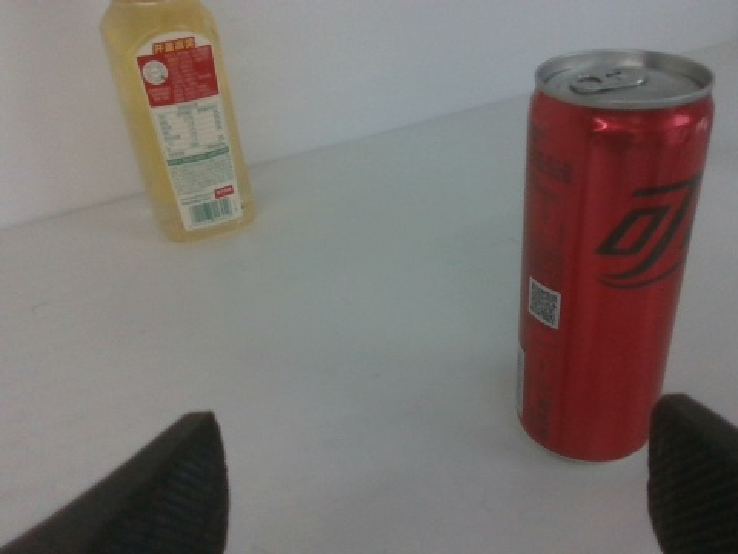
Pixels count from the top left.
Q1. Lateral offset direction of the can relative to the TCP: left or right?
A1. right

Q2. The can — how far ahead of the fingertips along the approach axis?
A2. about 4.1 inches

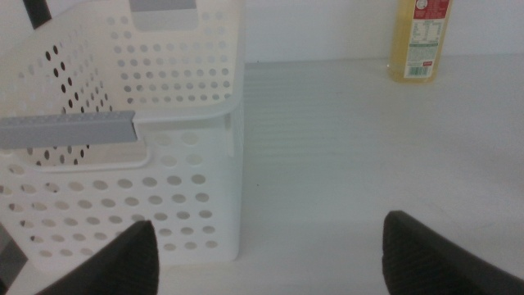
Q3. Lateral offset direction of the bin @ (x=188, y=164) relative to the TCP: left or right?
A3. left

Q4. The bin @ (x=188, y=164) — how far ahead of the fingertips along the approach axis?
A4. about 4.0 inches

